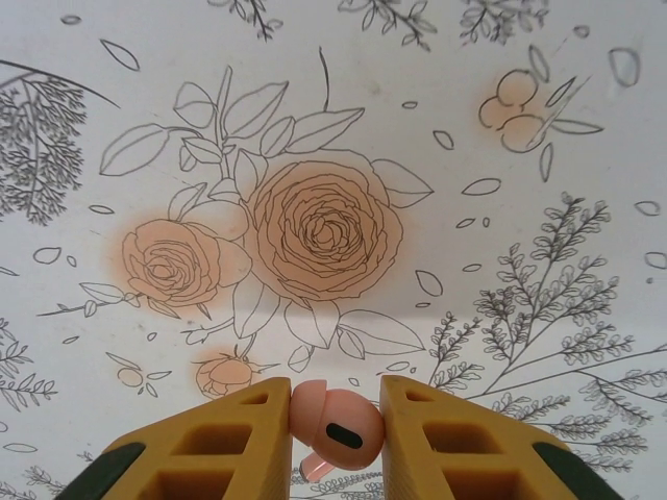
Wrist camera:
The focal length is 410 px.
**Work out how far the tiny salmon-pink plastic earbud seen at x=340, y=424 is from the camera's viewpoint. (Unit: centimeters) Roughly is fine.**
I'd estimate 8 centimeters.

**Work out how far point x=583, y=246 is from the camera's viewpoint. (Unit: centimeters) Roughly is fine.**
I'd estimate 10 centimeters.

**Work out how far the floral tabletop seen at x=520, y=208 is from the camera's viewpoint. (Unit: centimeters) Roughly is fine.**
I'd estimate 10 centimeters.

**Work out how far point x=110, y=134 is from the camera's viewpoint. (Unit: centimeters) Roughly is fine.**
I'd estimate 9 centimeters.

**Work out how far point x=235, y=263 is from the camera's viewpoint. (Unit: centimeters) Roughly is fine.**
I'd estimate 11 centimeters.

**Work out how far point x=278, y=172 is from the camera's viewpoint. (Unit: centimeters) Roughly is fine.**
I'd estimate 10 centimeters.

